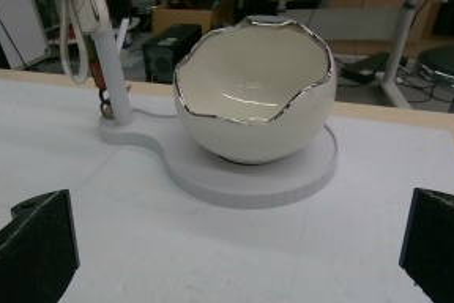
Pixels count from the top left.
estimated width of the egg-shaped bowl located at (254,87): 0.13 meters
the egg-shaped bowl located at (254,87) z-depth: 0.34 meters
